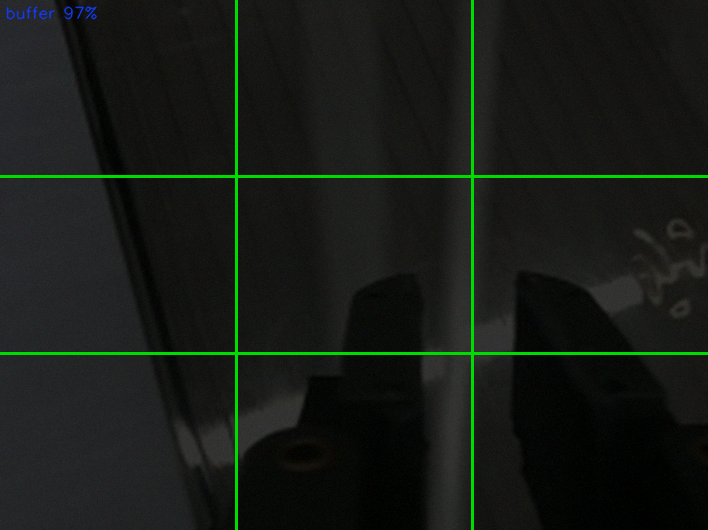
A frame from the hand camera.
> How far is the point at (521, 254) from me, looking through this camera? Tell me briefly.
The point at (521, 254) sits about 18.9 cm away.
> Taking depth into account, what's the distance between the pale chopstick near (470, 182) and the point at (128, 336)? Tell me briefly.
The distance is about 9.4 cm.
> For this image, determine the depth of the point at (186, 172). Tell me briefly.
Looks like 19.5 cm.
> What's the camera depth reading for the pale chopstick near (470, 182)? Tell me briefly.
19.7 cm from the camera.
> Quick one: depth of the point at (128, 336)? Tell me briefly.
Roughly 18.0 cm.
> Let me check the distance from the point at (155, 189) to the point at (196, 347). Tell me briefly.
It comes to 4.3 cm.
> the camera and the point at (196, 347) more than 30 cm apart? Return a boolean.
false
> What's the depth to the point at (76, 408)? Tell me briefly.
Close to 17.3 cm.
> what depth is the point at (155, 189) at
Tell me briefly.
Around 19.2 cm.
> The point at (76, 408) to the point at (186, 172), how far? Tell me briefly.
6.4 cm or so.
